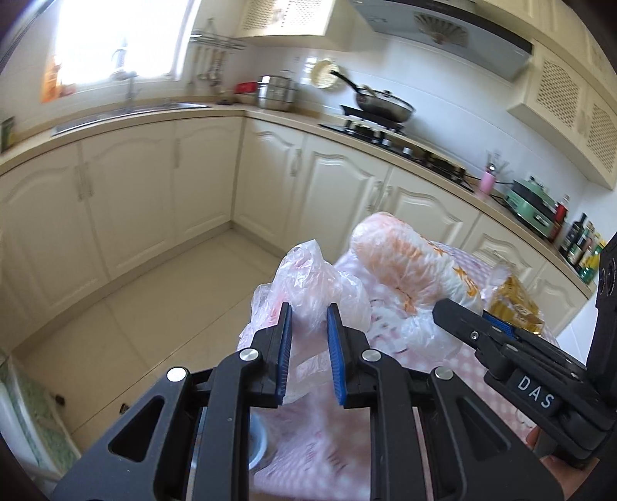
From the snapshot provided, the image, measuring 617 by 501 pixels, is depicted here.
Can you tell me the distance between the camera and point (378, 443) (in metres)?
0.045

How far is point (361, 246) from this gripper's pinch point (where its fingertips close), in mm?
66

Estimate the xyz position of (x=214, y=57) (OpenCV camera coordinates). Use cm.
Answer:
(-65.6, -135.2, 115.0)

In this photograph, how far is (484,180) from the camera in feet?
3.213

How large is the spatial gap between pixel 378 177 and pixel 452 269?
85.3 centimetres

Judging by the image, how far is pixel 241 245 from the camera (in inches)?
56.53

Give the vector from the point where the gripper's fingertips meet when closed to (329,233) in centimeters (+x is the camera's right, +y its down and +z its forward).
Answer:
(10.1, -12.1, 102.3)

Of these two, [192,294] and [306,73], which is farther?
[306,73]

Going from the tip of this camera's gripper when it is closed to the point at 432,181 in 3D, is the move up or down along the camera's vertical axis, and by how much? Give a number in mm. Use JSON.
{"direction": "up", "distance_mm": 303}

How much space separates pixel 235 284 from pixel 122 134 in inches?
35.15

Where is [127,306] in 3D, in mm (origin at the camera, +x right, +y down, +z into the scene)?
(-848, 259, 854)

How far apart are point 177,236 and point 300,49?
5.053ft

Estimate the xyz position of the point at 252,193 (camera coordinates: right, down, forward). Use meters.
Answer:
(-0.322, -0.328, 1.312)

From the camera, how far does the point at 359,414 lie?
0.162m

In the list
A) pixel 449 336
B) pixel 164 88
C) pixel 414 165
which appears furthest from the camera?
pixel 164 88

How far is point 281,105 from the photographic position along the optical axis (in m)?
1.348

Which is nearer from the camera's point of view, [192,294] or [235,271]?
[192,294]

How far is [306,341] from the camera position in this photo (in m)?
0.123

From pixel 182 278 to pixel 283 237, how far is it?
0.594 meters

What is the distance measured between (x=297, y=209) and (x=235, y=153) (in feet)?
1.611

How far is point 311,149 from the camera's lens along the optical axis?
101.2cm

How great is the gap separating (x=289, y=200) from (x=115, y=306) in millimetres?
1034

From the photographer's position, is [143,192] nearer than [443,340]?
No

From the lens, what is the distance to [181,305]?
976mm

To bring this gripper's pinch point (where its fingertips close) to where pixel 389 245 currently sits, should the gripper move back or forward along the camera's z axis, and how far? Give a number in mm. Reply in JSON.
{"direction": "forward", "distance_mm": 27}

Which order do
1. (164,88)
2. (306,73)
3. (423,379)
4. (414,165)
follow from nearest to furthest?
1. (423,379)
2. (414,165)
3. (164,88)
4. (306,73)

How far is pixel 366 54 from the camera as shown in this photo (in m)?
1.110
